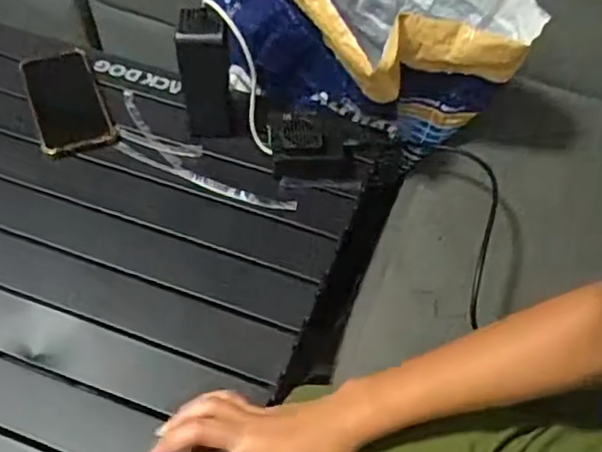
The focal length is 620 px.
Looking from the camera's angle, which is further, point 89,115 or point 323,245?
point 89,115

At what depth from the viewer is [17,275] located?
23.30 inches

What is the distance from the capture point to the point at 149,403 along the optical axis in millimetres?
520

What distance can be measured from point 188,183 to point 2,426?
0.303 meters

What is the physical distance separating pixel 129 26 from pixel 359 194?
2.499ft

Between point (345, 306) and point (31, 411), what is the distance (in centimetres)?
32.3

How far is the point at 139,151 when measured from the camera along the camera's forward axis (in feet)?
2.303

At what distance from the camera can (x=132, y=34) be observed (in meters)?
1.237

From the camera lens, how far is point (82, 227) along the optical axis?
0.631m

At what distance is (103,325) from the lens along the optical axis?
561 millimetres

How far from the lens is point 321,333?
0.654 meters

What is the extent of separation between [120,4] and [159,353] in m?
0.848

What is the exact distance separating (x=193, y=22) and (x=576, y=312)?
17.92 inches

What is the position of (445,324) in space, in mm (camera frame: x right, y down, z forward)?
(145, 102, 620)

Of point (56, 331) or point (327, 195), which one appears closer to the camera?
point (56, 331)

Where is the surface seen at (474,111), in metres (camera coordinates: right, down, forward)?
(0.203, -0.130, 0.750)

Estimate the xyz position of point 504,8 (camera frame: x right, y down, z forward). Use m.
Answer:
(0.217, -0.228, 0.689)

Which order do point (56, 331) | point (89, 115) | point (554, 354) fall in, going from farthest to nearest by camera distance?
point (89, 115), point (56, 331), point (554, 354)

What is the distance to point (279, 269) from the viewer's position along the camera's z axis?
609 mm

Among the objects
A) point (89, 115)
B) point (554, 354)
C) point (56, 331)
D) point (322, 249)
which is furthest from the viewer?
point (89, 115)

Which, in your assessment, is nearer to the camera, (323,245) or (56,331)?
(56,331)

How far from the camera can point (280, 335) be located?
0.562 metres

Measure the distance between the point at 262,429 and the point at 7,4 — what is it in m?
1.214
